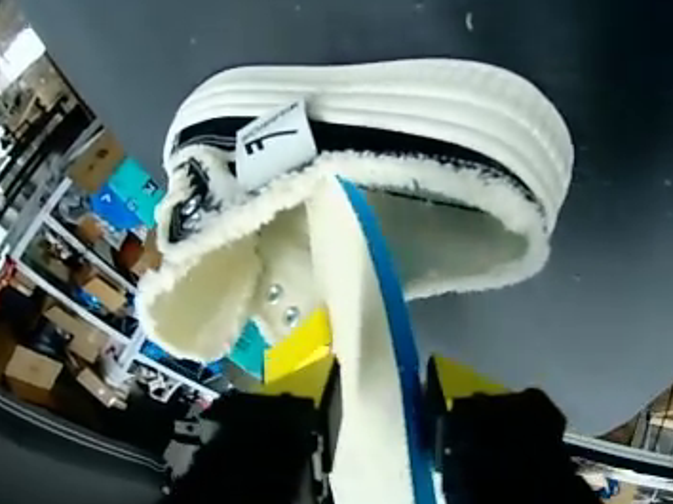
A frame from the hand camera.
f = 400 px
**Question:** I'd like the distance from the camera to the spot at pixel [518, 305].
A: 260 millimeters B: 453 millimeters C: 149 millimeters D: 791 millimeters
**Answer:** A

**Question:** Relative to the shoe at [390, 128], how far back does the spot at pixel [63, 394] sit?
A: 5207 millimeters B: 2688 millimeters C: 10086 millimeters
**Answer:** B

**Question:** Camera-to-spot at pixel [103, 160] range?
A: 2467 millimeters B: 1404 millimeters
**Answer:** B

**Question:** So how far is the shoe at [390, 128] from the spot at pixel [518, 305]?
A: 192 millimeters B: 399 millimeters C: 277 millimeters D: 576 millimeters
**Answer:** A

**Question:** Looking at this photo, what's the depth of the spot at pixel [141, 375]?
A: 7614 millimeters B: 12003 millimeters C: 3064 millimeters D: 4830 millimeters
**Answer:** C

